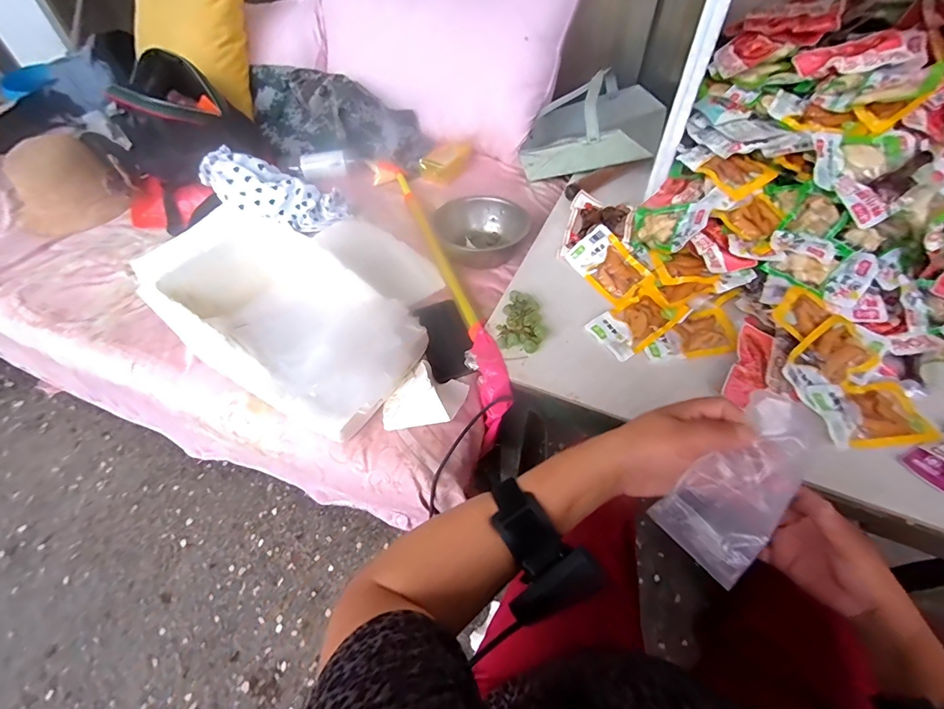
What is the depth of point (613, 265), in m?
0.68
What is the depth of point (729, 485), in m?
0.28
